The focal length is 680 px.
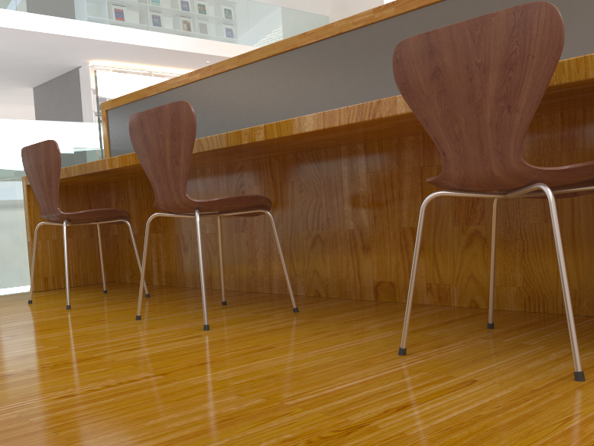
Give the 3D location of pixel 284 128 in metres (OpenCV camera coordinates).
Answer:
(-0.04, -0.28, 2.02)

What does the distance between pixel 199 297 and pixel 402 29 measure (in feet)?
4.40

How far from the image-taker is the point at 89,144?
9.02 meters

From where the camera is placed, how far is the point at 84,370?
1.56m

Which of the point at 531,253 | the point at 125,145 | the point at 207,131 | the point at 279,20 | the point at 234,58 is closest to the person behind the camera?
the point at 531,253

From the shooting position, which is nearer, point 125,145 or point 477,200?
point 477,200

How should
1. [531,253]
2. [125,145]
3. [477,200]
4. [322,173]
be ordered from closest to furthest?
1. [531,253]
2. [477,200]
3. [322,173]
4. [125,145]

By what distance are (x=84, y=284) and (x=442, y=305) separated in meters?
2.26

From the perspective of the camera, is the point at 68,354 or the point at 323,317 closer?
the point at 68,354

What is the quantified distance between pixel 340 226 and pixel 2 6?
24.3 feet

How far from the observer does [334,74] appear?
2542 millimetres

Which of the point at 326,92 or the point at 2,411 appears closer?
the point at 2,411

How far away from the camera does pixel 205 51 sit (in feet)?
33.4

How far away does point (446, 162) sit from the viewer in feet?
4.69

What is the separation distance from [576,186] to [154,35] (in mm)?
8870

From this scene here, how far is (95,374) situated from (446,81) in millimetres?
985

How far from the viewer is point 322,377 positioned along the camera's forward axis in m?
1.35

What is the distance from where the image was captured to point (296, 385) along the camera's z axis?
129 cm

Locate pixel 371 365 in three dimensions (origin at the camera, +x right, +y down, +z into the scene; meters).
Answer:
(0.16, 0.30, 1.42)

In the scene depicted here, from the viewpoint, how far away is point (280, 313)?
7.38 ft

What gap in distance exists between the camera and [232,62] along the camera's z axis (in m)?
2.98

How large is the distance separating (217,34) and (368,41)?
849 cm

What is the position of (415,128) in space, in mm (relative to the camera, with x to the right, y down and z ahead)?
(351, -280, 2007)
